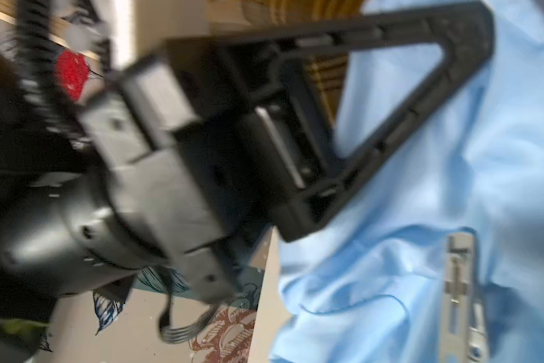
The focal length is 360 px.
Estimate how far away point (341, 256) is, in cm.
16.9
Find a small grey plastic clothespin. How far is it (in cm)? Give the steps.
Location: (462, 302)
Edges: (441, 303), (483, 303)
Apparent size = 483 - 441 = 42 px
Physical size ≈ 1.5 cm
Depth = focal length × physical size / apparent size = 360 × 1.5 / 42 = 12.9 cm
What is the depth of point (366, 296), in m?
0.177
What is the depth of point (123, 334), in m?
0.668
